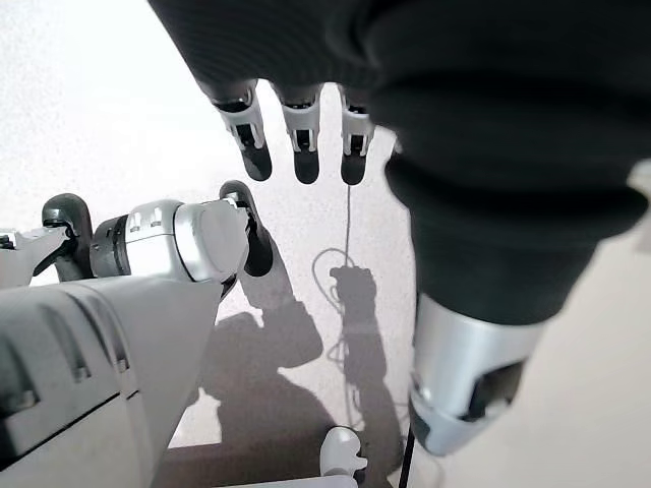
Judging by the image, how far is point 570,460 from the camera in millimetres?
387

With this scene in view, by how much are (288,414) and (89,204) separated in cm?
58.5

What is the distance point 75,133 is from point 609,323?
843mm

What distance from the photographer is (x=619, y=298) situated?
13.43 inches

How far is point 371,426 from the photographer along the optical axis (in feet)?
2.398

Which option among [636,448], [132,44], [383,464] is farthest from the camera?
[383,464]

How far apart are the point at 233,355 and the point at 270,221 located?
0.991ft

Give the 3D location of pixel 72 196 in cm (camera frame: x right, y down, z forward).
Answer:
(-44.5, -13.2, 57.5)

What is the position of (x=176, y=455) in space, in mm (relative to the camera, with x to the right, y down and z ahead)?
(-312, 412, 697)

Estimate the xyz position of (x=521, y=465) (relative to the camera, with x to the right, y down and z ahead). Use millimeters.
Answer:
(299, 287, 460)

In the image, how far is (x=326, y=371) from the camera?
70.4 cm

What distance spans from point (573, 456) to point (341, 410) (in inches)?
17.03

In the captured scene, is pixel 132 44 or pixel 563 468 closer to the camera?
pixel 563 468

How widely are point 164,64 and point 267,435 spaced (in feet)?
2.522

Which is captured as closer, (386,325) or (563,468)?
(563,468)

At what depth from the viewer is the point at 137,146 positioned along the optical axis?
0.579m

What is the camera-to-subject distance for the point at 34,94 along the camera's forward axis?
54.1 centimetres

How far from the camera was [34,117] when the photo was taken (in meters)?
0.548

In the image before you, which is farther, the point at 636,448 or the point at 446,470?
the point at 446,470

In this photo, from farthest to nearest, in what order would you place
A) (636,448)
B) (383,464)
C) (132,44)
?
(383,464) → (132,44) → (636,448)

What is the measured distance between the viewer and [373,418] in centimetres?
72.8

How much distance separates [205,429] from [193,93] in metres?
0.686

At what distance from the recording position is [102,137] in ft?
1.870
